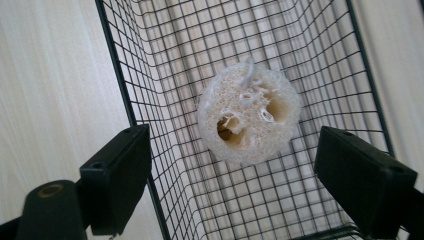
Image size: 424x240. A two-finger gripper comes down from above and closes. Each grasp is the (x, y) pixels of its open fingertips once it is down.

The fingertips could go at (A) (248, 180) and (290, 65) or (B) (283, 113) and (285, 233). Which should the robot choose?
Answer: A

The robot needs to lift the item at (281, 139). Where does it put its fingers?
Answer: [[242, 52], [251, 176]]

